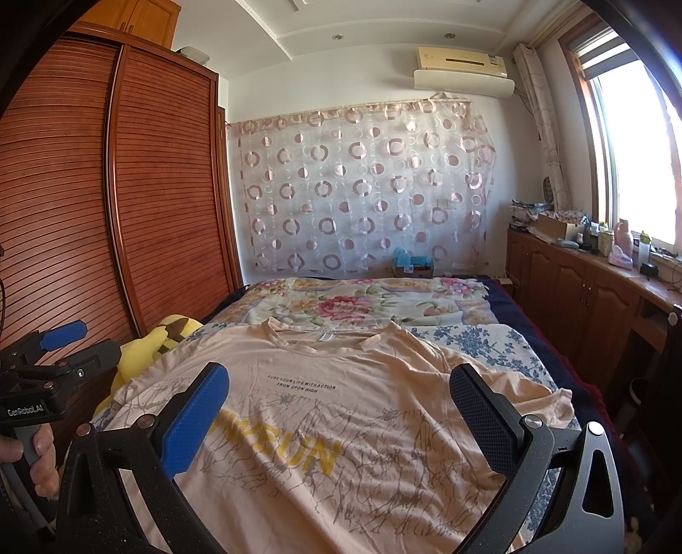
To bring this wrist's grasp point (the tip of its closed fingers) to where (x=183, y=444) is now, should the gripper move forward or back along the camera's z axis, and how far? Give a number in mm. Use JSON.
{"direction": "back", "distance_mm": 64}

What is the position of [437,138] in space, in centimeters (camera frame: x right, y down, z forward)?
(79.4, -124.5, 178.4)

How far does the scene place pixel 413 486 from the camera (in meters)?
0.18

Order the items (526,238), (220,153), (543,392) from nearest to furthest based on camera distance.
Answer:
1. (543,392)
2. (220,153)
3. (526,238)

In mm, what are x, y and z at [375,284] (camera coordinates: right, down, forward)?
(206, -47, 1477)

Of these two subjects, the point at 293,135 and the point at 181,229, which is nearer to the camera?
the point at 181,229

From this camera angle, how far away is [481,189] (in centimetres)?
182.4

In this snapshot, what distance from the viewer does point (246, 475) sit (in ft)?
0.64

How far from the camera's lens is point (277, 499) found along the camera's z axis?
17.2 cm

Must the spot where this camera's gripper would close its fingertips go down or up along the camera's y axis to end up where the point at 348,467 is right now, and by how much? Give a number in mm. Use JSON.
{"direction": "down", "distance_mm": 127}

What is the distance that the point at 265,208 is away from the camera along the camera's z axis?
2.24 meters

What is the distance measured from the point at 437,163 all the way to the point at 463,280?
3.445 ft

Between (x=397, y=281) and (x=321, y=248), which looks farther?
(x=321, y=248)

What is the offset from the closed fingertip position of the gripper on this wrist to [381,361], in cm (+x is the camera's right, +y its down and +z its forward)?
(5.9, 6.1, 23.8)

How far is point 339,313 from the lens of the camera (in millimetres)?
1204

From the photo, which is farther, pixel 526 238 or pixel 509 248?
pixel 509 248

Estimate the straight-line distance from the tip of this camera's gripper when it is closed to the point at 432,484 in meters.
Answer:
0.16

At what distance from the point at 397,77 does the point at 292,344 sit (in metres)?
2.33

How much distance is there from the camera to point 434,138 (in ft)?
5.88

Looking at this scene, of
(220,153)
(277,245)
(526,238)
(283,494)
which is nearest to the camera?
(283,494)

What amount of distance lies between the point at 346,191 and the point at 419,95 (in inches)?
42.67

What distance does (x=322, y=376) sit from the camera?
353 millimetres

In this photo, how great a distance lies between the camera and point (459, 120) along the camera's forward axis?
168.3cm

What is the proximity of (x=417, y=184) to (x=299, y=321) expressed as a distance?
151.1cm

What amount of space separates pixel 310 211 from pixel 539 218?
1824 mm

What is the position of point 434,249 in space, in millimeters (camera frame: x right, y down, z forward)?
(792, -355, 2088)

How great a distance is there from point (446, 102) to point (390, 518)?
8.049 ft
